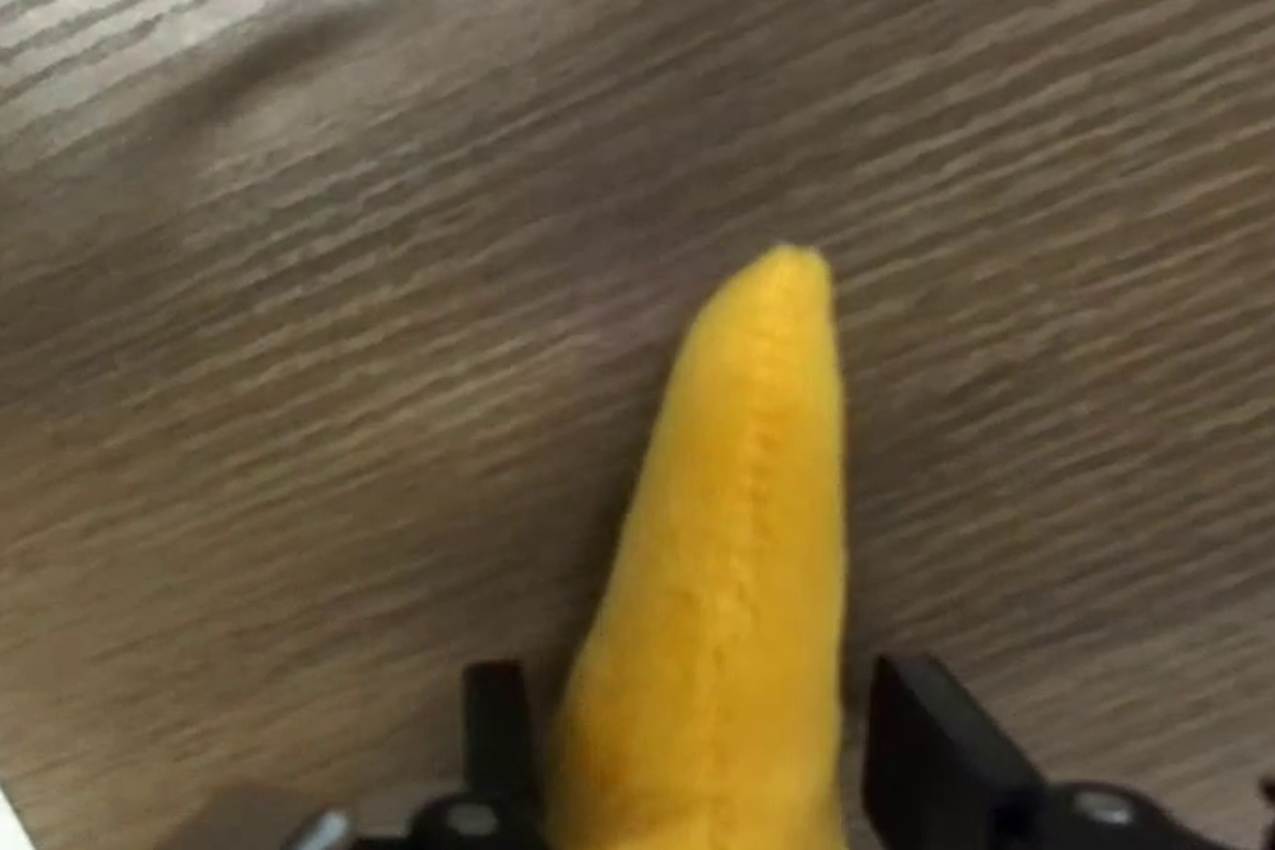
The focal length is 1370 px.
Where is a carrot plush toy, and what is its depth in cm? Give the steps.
Location: (692, 753)
Endpoints: (583, 650), (841, 645)
Span in pixels = √((841 - 583)² + (650 - 645)²) = 258 px
Actual span ≈ 2.9 cm
Depth = focal length · actual span / span in pixels = 1370 · 2.9 / 258 = 15.4 cm
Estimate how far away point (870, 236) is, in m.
0.16
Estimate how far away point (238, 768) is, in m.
0.19
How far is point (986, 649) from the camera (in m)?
0.18
